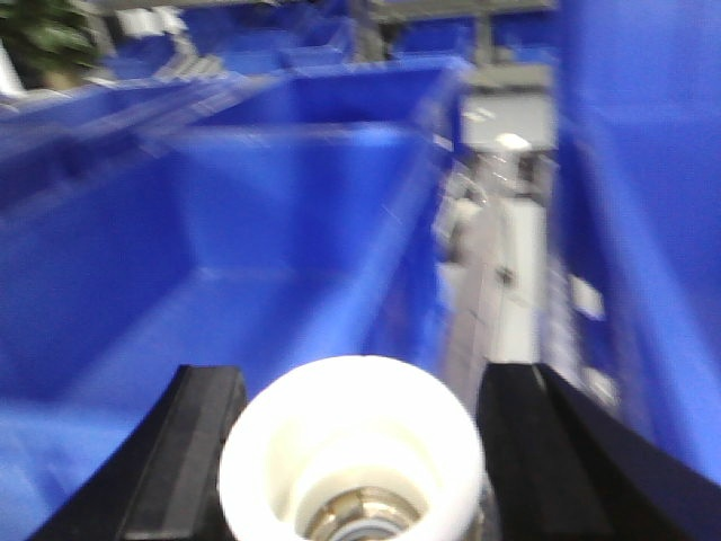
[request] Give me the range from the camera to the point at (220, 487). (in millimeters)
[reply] ~86 millimeters
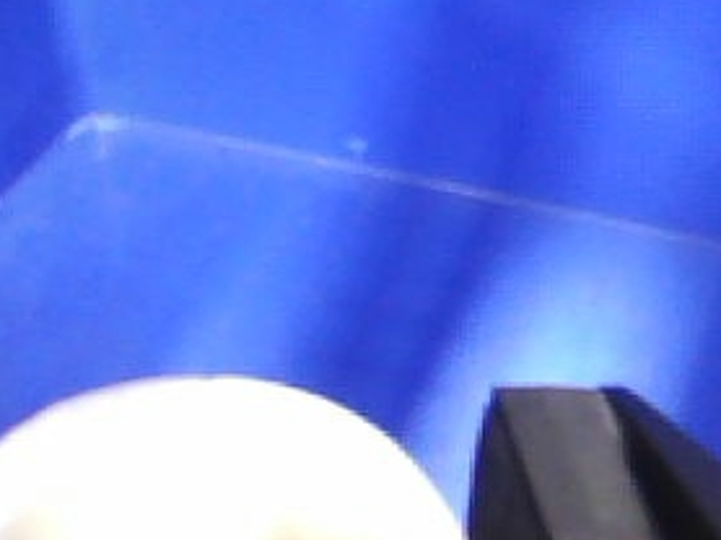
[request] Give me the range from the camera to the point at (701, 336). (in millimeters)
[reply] ~407 millimeters
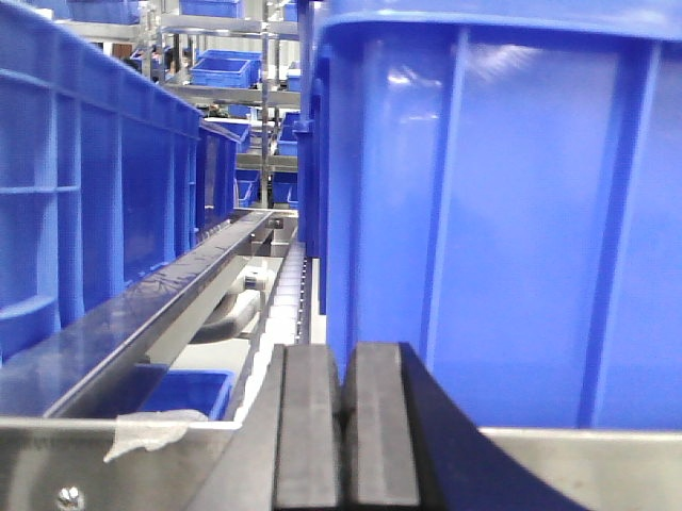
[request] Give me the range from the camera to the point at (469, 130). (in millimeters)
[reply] ~182 millimeters
